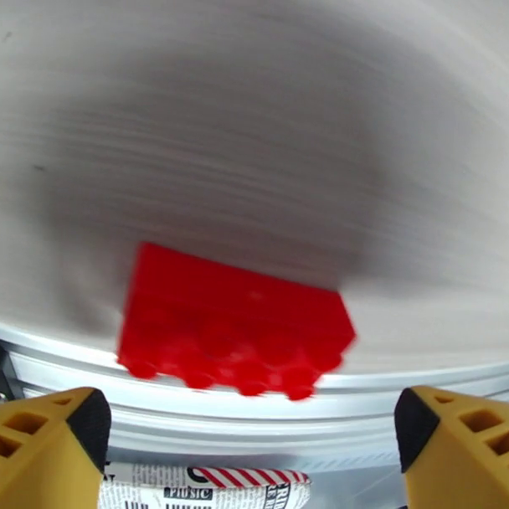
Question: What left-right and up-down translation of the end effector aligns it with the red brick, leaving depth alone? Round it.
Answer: 0 centimetres to the left and 3 centimetres up

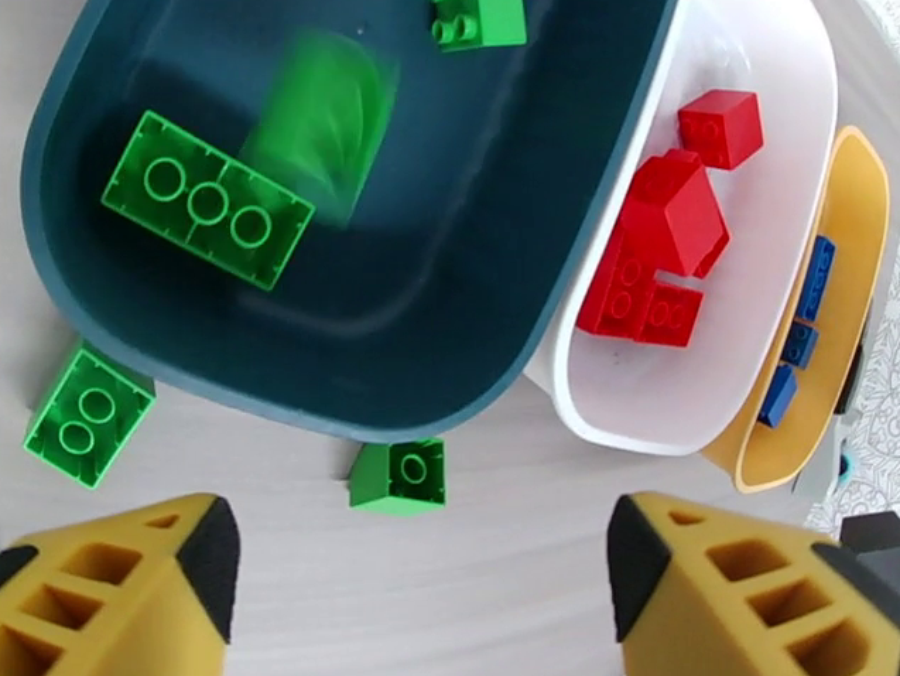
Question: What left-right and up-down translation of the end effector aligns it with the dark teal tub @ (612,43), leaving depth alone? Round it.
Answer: 8 centimetres to the right and 6 centimetres up

